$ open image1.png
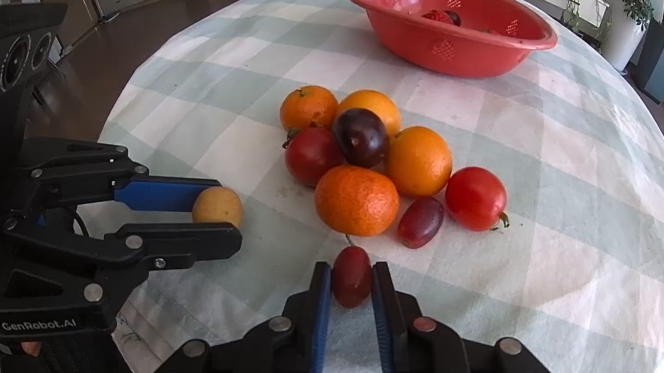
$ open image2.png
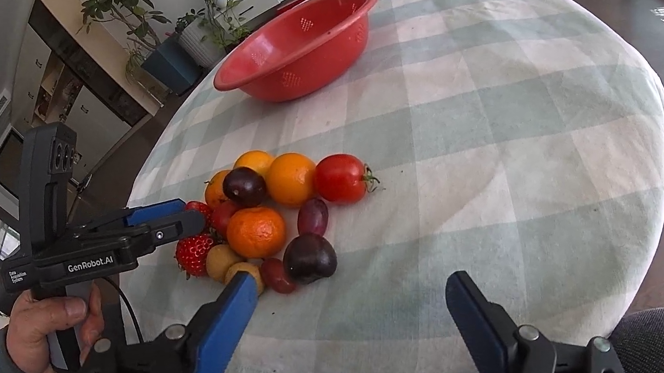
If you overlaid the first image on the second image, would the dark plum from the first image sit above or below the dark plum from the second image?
Above

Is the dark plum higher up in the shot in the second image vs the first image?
No

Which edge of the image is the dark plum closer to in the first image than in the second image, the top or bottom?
Top

